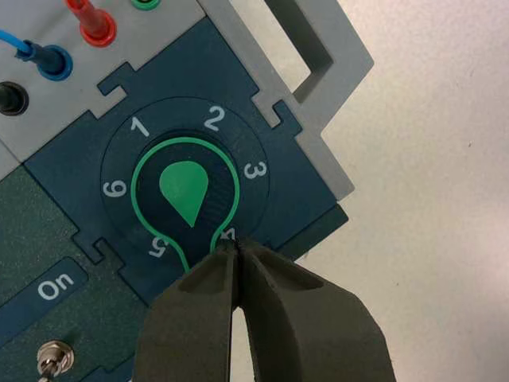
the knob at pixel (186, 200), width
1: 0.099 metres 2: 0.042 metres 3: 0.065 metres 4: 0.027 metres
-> 2
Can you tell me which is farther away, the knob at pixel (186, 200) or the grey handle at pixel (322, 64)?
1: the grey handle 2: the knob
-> 1
